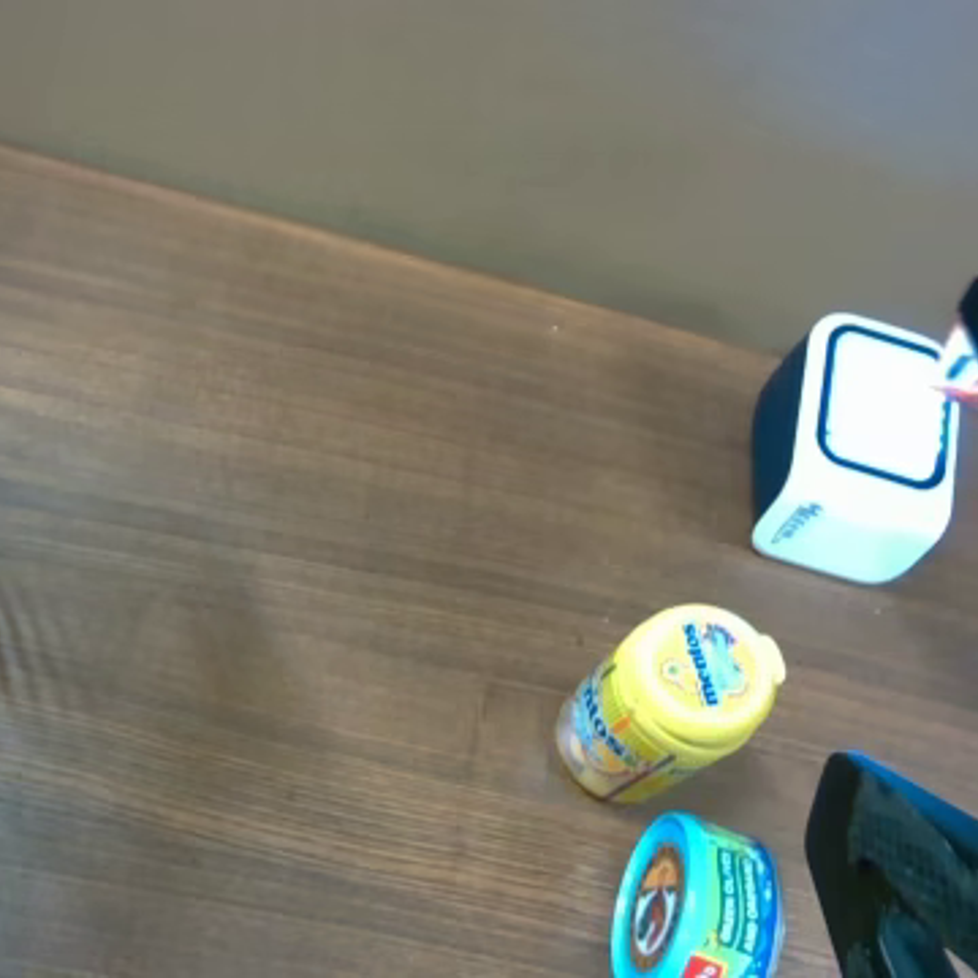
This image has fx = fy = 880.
| the yellow-capped bottle located at (669,707) L/R of the fingertips | Right |
| the yellow-capped bottle located at (669,707) offset from the fingertips along pointing direction | 189 mm |
